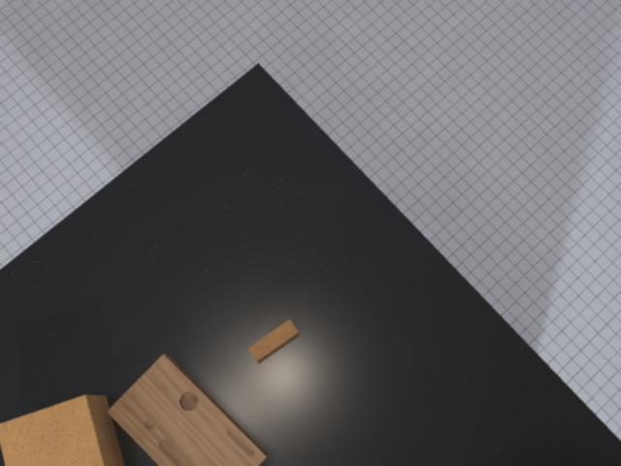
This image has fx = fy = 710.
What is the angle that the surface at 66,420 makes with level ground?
0°.
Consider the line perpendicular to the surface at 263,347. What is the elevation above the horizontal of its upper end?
90°.
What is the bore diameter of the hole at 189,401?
2.4 cm.
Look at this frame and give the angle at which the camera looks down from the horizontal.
76°.
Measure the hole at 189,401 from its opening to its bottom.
1.4 cm.
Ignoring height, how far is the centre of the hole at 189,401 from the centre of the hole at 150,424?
5.6 cm.
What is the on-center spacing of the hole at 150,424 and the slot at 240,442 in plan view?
11.9 cm.
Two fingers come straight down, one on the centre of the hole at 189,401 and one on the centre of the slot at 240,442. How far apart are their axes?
8.5 cm.
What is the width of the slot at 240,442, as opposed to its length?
1.0 cm.
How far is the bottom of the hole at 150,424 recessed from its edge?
0.4 cm.
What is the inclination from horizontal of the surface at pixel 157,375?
0°.
